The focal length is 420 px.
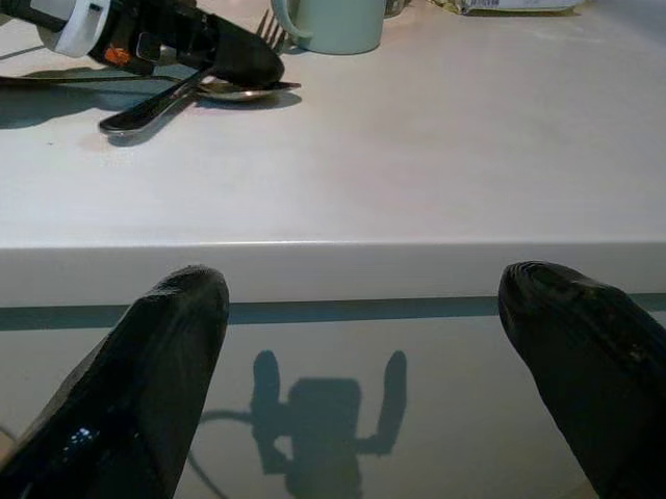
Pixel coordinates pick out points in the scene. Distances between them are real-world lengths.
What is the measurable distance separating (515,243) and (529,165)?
6.6cm

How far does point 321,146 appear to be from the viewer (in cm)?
22.3

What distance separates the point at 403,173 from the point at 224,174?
0.086m

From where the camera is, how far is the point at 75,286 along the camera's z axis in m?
0.171

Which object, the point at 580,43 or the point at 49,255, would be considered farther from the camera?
the point at 580,43

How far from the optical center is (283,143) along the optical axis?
223 millimetres

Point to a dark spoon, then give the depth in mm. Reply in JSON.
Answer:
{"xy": [246, 93], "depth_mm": 251}

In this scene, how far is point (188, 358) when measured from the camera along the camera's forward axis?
77 millimetres

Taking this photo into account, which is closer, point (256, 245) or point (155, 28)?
point (256, 245)

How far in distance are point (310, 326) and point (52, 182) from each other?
13.6cm

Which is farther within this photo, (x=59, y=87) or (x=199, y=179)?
(x=59, y=87)

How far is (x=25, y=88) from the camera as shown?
0.244m

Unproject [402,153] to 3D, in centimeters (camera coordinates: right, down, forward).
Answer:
(3.7, -4.8, 22.3)

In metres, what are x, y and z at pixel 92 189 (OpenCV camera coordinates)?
(-0.104, -0.024, 0.182)

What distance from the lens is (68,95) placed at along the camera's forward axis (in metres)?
0.241

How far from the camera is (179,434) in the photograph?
0.240 feet

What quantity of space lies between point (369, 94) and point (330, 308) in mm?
151

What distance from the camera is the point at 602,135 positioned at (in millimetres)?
250
